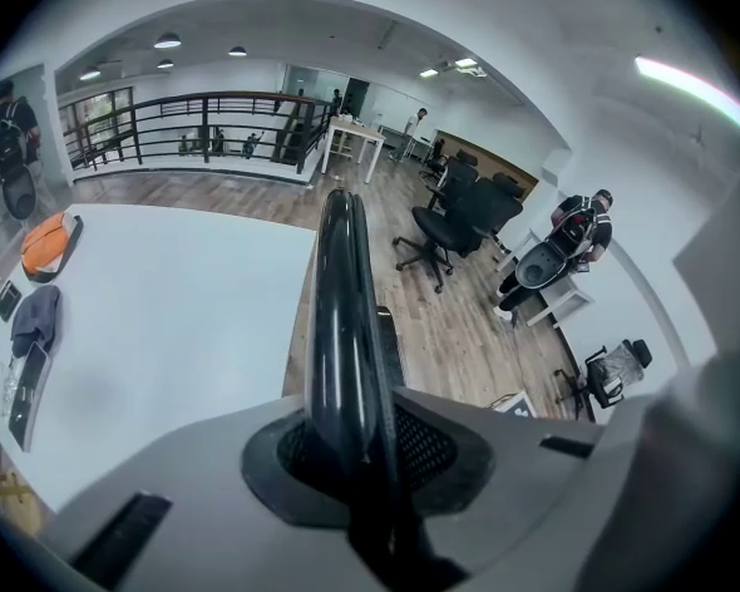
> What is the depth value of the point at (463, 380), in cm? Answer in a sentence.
The distance between the lens and the point at (463, 380) is 119.1 cm.
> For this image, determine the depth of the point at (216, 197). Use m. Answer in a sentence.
In this image, the depth of the point at (216, 197) is roughly 1.485 m.
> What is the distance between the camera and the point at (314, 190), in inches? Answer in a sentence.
The distance from the camera to the point at (314, 190) is 83.3 in.
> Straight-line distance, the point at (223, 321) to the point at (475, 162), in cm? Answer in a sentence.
The distance from the point at (223, 321) to the point at (475, 162) is 322.7 cm.
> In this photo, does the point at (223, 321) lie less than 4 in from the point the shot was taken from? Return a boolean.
false
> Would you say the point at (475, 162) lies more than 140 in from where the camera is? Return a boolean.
false
